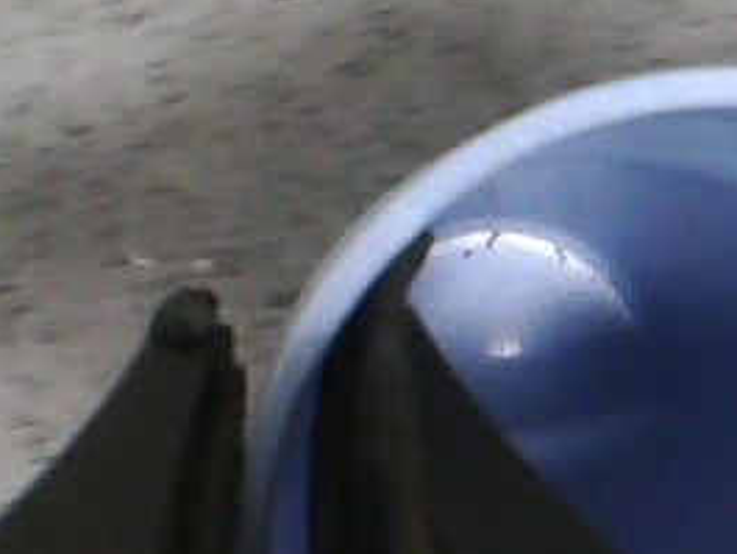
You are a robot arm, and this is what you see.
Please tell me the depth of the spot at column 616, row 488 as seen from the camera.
18.9 cm
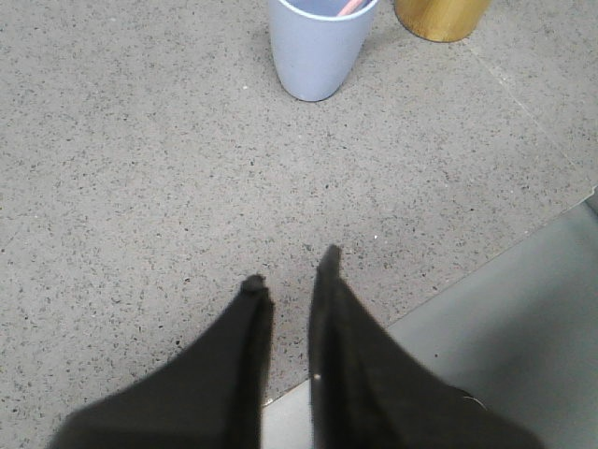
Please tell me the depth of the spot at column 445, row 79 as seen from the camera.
41.2 cm
